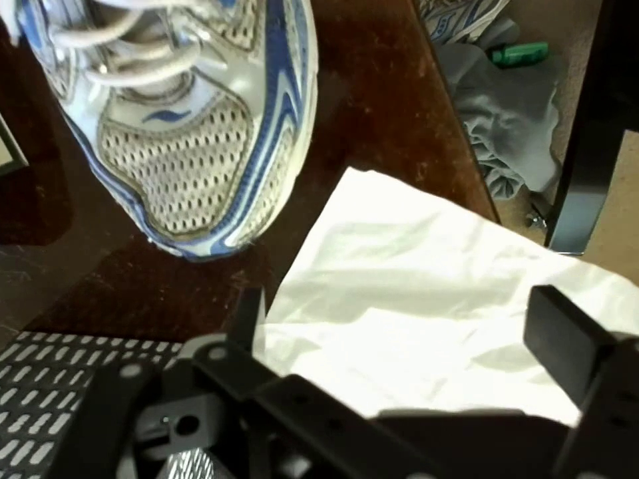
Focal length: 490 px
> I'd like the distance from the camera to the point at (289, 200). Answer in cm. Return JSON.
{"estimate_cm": 24.2}
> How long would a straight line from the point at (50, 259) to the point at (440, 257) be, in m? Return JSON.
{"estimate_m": 0.208}
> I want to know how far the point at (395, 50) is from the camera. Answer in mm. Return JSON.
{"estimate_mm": 215}
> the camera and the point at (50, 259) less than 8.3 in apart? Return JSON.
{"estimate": false}
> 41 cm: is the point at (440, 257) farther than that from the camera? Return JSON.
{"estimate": false}
